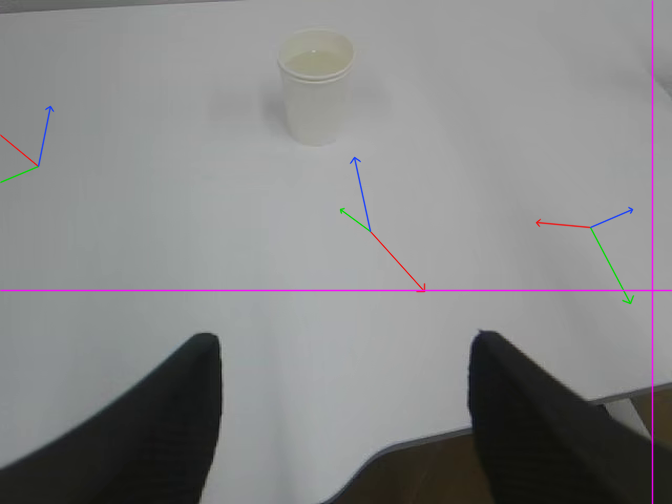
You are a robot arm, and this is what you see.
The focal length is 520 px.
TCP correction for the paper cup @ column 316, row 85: 22 millimeters to the left; 36 millimeters up
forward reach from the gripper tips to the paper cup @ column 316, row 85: 356 millimeters
